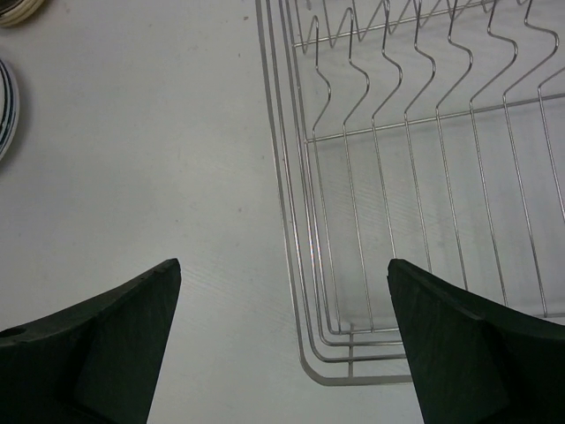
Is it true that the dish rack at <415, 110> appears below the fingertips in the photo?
no
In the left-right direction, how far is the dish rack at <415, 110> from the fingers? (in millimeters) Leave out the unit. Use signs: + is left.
-137
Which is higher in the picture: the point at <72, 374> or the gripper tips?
the gripper tips
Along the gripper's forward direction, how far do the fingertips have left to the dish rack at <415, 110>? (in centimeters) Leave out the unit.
23.4
